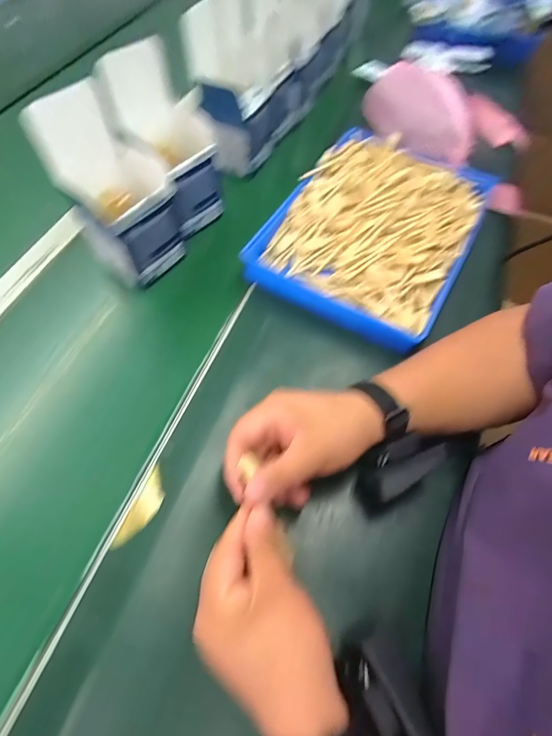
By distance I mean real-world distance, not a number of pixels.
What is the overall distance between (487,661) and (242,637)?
0.152 m

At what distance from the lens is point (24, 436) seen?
72.9cm

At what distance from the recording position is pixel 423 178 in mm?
488

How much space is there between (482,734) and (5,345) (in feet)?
2.869

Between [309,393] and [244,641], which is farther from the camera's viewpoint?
[309,393]

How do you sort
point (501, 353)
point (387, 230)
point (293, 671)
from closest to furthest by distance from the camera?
point (293, 671) < point (501, 353) < point (387, 230)

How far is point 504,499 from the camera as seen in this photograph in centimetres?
26.6

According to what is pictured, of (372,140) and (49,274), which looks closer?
(372,140)

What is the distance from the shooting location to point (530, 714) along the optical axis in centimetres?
18.9

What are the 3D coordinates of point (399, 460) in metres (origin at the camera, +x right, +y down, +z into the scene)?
(0.102, 0.076, 0.303)

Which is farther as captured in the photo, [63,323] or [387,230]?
[63,323]

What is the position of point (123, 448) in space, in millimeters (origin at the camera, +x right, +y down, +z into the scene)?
(-337, 177, 812)

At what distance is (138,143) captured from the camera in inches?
15.67

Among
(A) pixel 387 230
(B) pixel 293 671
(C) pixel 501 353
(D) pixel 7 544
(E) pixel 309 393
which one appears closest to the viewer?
(B) pixel 293 671

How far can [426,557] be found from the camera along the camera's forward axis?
339 mm

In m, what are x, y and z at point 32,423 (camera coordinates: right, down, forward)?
(-0.490, 0.111, 0.740)

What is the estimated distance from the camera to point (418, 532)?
0.352 metres

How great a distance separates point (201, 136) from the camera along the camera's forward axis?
0.510 meters

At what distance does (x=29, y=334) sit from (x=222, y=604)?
0.722 metres

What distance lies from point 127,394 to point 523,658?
2.537 feet

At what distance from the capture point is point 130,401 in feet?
2.678

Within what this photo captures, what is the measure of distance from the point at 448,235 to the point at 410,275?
8.8cm

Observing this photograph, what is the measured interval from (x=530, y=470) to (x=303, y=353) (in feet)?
0.866
